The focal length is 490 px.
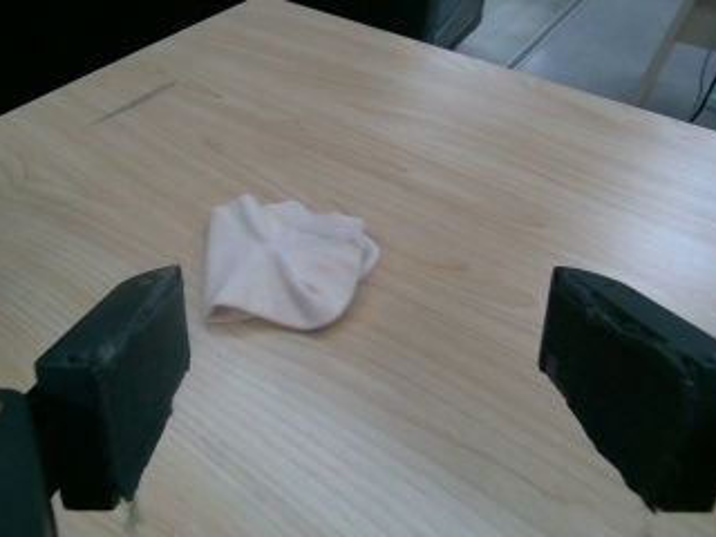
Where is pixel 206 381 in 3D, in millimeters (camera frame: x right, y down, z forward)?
(-74, 55, 232)

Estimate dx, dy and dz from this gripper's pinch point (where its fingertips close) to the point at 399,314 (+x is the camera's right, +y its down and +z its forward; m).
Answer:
(0.021, 0.016, 0.150)

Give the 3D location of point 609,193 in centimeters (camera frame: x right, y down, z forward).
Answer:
(16.8, -5.0, 33.7)

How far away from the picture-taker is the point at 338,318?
0.260 metres

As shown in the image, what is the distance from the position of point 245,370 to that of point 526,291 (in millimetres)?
159

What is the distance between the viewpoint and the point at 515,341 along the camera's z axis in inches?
10.07

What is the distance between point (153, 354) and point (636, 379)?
2.93 inches

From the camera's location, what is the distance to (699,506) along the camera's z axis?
0.071 metres

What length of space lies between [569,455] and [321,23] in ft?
1.515

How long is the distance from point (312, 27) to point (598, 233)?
0.354 metres

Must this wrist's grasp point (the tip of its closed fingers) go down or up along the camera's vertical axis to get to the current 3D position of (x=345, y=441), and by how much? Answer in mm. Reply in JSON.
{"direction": "down", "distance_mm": 69}

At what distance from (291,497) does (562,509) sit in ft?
0.364

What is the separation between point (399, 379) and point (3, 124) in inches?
14.72

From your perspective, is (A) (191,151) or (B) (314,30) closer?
(A) (191,151)

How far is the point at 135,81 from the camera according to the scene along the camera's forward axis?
41.7 centimetres

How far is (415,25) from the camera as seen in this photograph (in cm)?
138.6

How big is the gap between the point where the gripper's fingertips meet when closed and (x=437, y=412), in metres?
0.134

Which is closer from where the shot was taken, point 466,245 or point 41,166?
point 466,245

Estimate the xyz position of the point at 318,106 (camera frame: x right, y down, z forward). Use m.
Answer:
(-0.033, -0.133, 0.398)

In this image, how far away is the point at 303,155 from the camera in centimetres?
35.3

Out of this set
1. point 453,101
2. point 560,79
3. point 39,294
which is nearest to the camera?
point 39,294

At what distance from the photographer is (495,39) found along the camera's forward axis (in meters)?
2.054

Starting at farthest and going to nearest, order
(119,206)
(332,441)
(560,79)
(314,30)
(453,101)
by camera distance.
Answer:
(560,79), (314,30), (453,101), (119,206), (332,441)

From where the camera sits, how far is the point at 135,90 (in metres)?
0.408

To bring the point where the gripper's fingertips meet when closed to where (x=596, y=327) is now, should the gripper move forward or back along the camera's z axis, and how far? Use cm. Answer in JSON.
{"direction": "back", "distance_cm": 3.1}

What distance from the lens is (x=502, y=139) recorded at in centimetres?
37.5

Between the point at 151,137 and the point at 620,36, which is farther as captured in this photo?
the point at 620,36
